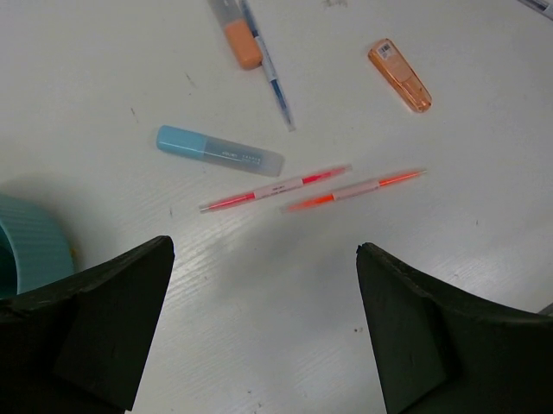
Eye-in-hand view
### Of the two, pixel (66, 345) and pixel (252, 390), which one is farther back?
pixel (252, 390)

### Measure the straight-line distance from pixel (455, 197) to pixel (552, 150). Answer in cm.
~12.4 centimetres

### Find the distance between pixel (344, 398) and pixel (66, 345). Answer in cm.
~30.4 centimetres

### How much distance lies between pixel (159, 161) and pixel (360, 97), point to point? Answer in cm.
~21.2 centimetres

### Distance of pixel (360, 97) from camera < 70 centimetres? Reply YES or NO.
YES

### In this picture, how far from the camera is pixel (344, 398)? Answer in cm.
~31.8 centimetres

### is the camera less than 10 centimetres away from pixel (159, 161)
Reply YES or NO.
NO

